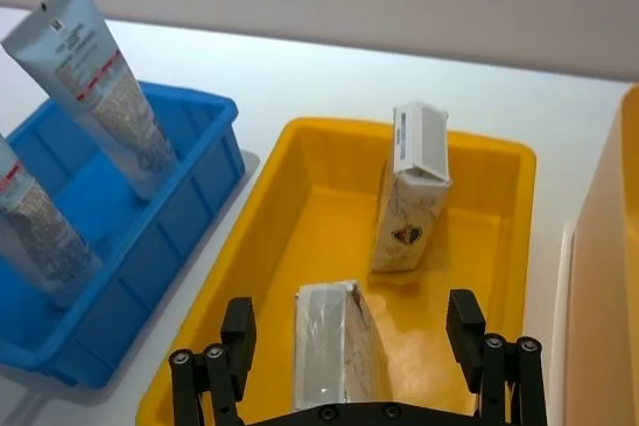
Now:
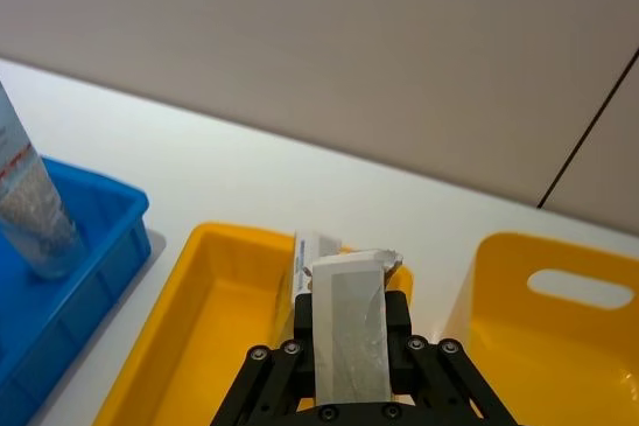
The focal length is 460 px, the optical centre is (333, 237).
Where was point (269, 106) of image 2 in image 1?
[357, 14]
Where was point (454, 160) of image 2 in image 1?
[576, 42]
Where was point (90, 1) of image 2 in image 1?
out of view
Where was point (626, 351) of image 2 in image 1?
out of view
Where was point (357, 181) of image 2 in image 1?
[460, 82]
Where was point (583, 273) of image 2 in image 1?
out of view
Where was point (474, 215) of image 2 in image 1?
[606, 103]
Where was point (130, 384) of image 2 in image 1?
[227, 275]
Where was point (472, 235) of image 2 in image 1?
[606, 124]
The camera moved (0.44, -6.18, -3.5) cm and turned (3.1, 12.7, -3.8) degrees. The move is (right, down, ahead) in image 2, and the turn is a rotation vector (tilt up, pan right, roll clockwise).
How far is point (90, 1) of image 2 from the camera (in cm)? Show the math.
Match in image 1: out of view, so can't triangulate
Depth ~ 49.1 cm
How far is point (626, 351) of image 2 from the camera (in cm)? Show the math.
Match in image 1: out of view, so can't triangulate
Depth ~ 39.8 cm
